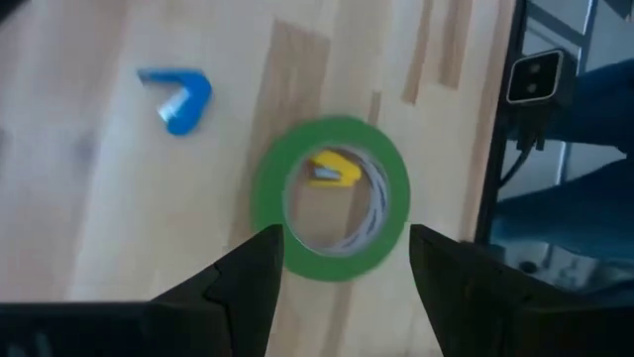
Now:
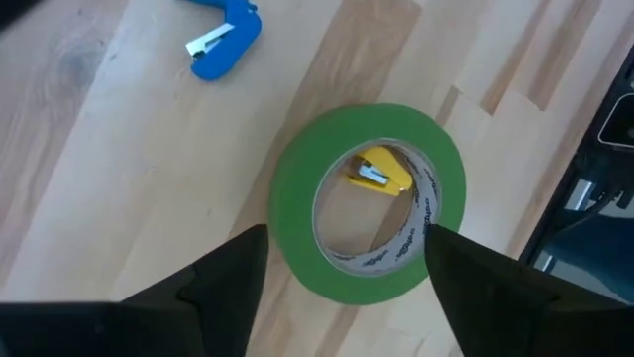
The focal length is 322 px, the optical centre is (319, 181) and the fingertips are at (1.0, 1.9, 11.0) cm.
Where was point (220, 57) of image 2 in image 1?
[186, 114]
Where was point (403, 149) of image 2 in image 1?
[346, 146]
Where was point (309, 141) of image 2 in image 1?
[268, 159]
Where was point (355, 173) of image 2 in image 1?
[312, 176]
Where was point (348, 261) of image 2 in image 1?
[329, 248]
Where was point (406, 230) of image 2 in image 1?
[370, 212]
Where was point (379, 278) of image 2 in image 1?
[357, 253]
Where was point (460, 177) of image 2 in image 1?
[397, 159]
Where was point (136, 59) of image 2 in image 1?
[124, 134]
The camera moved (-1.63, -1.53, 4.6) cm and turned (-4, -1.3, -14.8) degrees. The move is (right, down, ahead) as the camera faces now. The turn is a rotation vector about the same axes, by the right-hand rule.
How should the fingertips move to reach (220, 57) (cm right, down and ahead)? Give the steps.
Same point in image 1: (186, 114)
Lens distortion: small
Corrected for the turn = (186, 114) rotated by (4, 1.3, 14.8) degrees = (216, 60)
Shift in x = 216 - 220 = -4 px, too small to triangulate
Depth by eye ≈ 14.5 cm
Right of the camera = (x - centre x) * depth / focal length = (220 - 319) * 14.5 / 322 = -4.5 cm
Down from the camera = (y - centre y) * depth / focal length = (57 - 181) * 14.5 / 322 = -5.6 cm
From the fingertips = (right, down, depth) - fingertips = (-4.5, -5.6, 14.5) - (1.0, 1.9, 11.0) = (-5.5, -7.5, 3.5) cm
Between the fingers? no
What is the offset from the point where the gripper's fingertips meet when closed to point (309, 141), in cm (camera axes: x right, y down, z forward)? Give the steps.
Same point in image 1: (268, 159)
Lens distortion: small
Corrected for the turn = (268, 159) rotated by (4, 1.3, 14.8) degrees = (285, 125)
Shift in x = 285 - 309 = -24 px
Pixels from centre = 285 - 319 = -34 px
Depth = (focal length * move right - pixels from centre * move ahead) / shift = (322 * (-1.63) - (-34) * 4.6) / (-24) = (-524.86 - (-156.4)) / (-24) = -368.46 / (-24) = 15.4 cm
Right of the camera = (x - centre x) * depth / focal length = (309 - 319) * 15.4 / 322 = -0.5 cm
Down from the camera = (y - centre y) * depth / focal length = (141 - 181) * 15.4 / 322 = -1.9 cm
From the fingertips = (right, down, depth) - fingertips = (-0.5, -1.9, 15.4) - (1.0, 1.9, 11.0) = (-1.5, -3.8, 4.4) cm
Between the fingers? no
